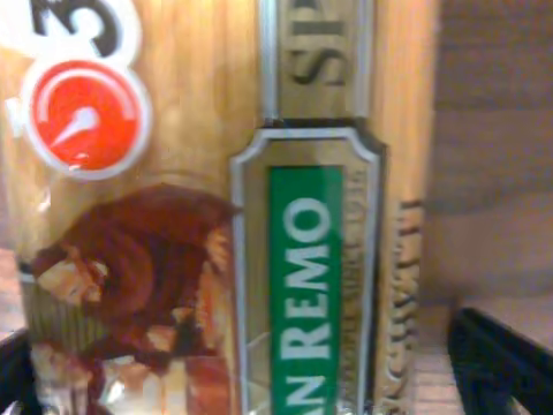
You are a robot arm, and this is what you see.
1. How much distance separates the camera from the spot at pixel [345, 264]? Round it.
0.06 m
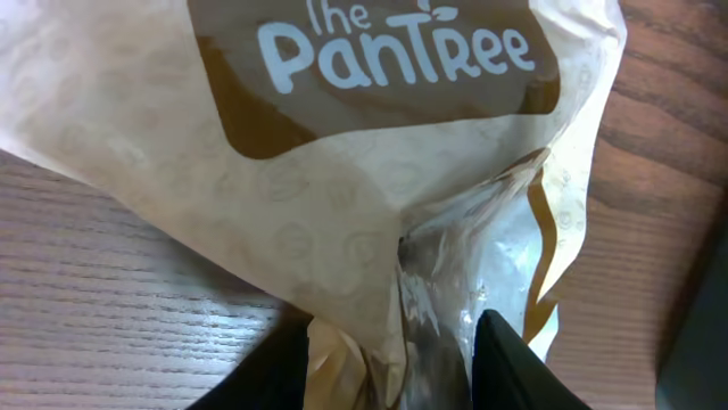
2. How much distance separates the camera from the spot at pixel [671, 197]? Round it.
0.14 m
